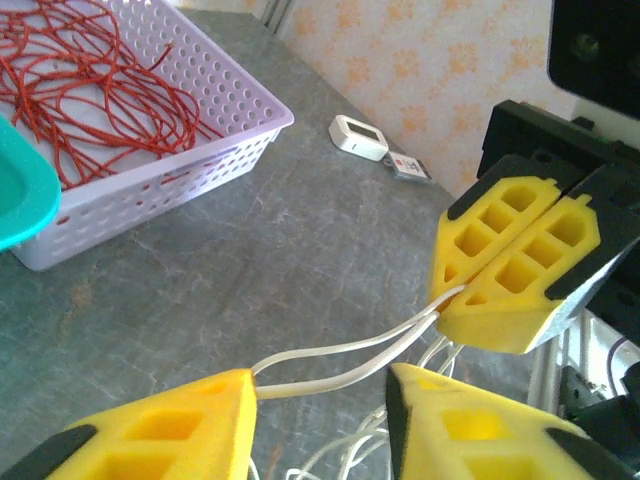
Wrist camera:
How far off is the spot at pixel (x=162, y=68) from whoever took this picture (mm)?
426 mm
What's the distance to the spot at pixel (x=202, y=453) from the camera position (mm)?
61 mm
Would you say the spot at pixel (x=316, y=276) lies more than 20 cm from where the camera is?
Yep
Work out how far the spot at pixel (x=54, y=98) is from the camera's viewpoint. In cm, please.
34.9 cm
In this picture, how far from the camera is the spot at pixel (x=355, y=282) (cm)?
40.8 cm
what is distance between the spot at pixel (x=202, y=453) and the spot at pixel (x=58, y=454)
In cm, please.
2.1 cm
